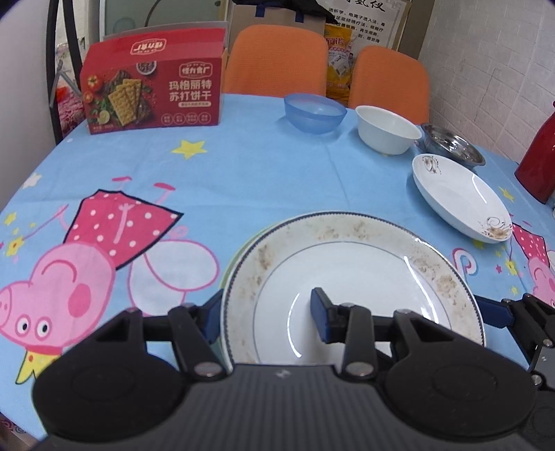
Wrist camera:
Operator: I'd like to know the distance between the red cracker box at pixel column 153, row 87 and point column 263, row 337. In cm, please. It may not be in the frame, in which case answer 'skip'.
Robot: 35.3 centimeters
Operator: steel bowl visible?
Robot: yes
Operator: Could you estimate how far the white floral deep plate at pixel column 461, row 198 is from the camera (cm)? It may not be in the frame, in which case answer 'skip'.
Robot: 32.9 centimeters
